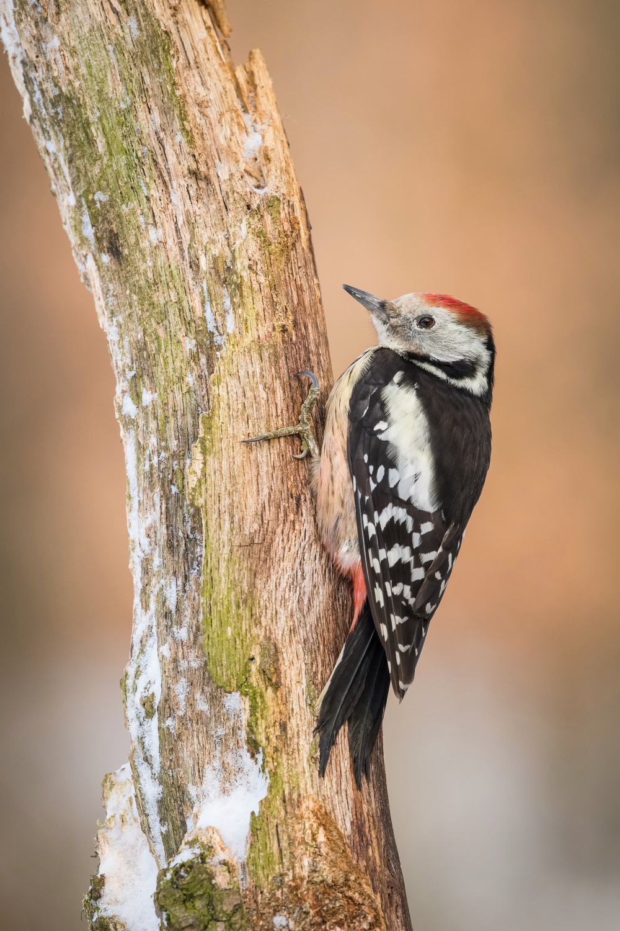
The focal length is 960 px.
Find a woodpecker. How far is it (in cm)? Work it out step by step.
Location: (396, 493)
Edges: (359, 787), (429, 296)
Size in pixels = √((429 - 359)² + (787 - 296)²) = 496 px
True size ≈ 18.2 cm
Distance = focal length · true size / size in pixels = 960 · 18.2 / 496 = 35.2 cm
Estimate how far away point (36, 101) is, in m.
0.34
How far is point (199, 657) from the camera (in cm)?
30.9
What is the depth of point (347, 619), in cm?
34.1
